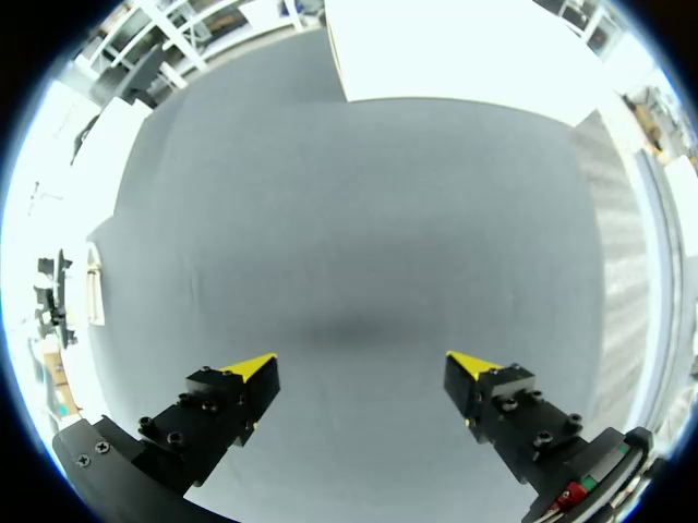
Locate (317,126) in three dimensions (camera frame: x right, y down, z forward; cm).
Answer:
(-5.1, -17.2, 23.6)

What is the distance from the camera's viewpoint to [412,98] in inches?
8.95

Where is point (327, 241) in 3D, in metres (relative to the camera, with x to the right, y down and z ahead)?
(-0.032, -0.028, 0.222)

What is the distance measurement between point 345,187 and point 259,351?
0.20m

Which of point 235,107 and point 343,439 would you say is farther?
point 235,107

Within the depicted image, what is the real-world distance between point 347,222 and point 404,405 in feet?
0.63

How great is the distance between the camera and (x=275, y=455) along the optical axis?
208mm

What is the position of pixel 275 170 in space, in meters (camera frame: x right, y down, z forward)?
(-0.098, -0.115, 0.237)

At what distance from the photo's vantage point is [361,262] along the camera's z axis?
217 mm

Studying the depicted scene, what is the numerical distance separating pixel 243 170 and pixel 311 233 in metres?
0.13

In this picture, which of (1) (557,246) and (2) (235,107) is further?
(2) (235,107)

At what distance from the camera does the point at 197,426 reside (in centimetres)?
4.6

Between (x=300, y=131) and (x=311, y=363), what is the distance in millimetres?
264

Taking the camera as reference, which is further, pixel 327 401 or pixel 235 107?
pixel 235 107

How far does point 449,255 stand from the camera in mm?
208

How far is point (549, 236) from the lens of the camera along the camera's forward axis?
196 millimetres

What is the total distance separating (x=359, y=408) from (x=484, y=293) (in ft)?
0.55

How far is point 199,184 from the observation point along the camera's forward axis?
0.25 metres

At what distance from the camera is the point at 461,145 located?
216mm

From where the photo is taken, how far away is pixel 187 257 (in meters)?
0.24

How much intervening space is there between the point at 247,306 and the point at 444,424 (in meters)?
0.25
